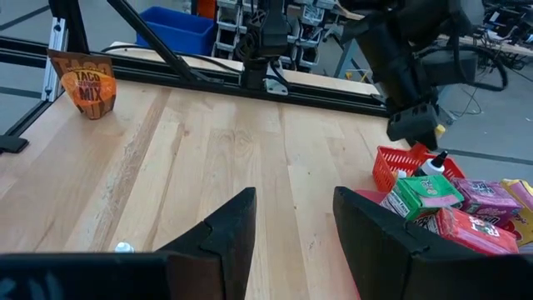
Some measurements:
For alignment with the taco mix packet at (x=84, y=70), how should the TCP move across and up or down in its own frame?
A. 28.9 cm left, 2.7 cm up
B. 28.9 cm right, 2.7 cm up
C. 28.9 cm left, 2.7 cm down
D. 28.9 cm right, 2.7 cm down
A
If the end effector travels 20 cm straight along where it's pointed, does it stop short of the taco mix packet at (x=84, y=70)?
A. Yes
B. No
A
